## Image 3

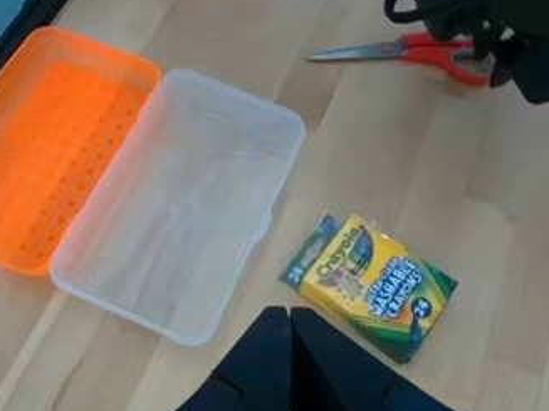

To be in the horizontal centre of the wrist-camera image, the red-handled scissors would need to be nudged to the left.
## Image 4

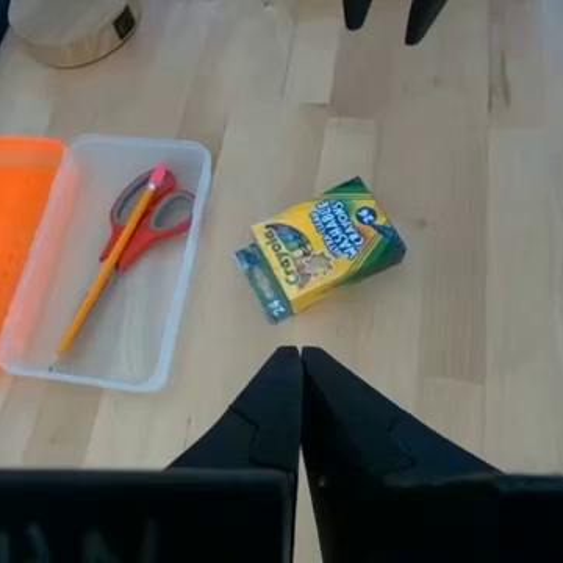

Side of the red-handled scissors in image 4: left.
